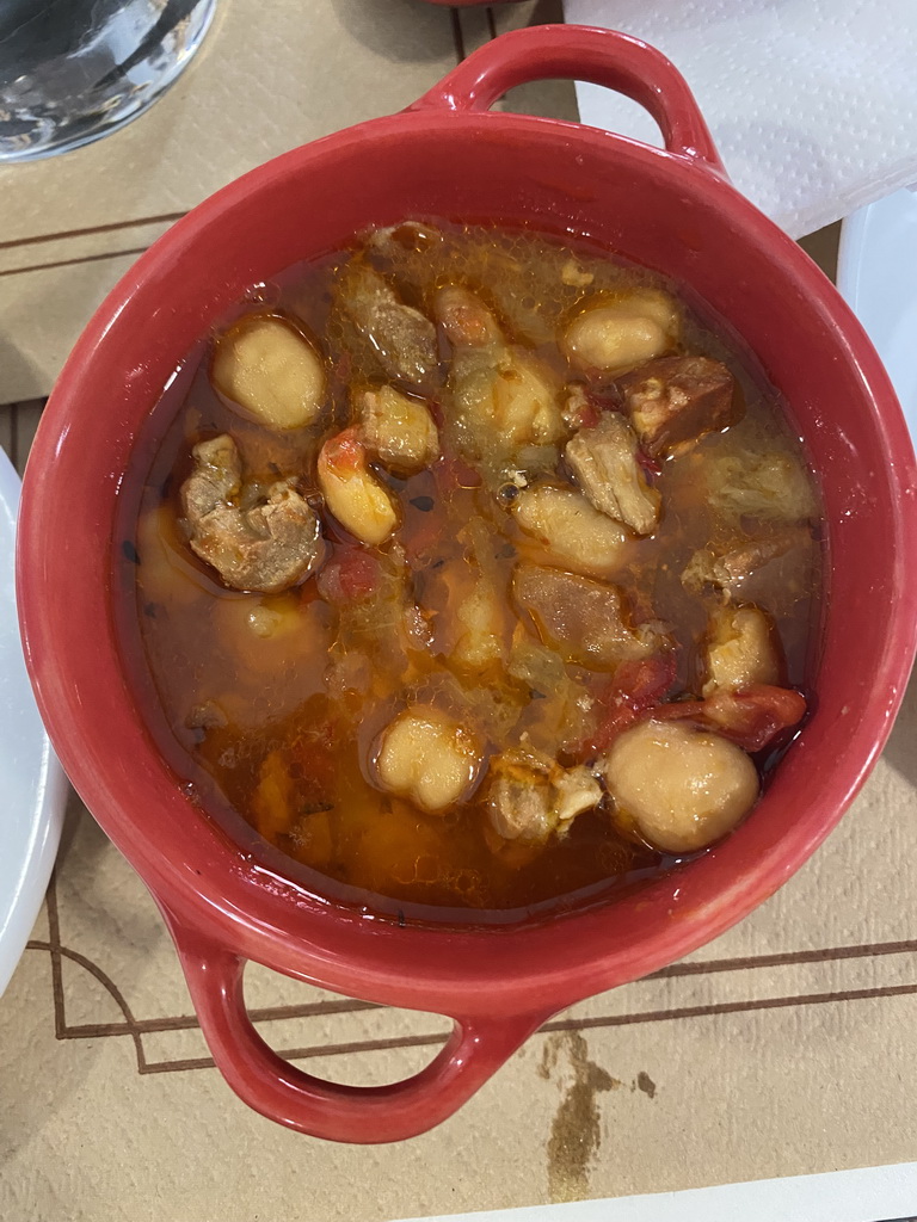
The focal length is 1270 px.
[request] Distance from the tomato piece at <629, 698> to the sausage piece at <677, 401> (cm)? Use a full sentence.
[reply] The real-world distance between the sausage piece at <677, 401> and the tomato piece at <629, 698> is approximately 5 cm.
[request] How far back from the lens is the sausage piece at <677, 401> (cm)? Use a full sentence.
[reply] Along the camera's viewing axis, the sausage piece at <677, 401> is 20 cm out.
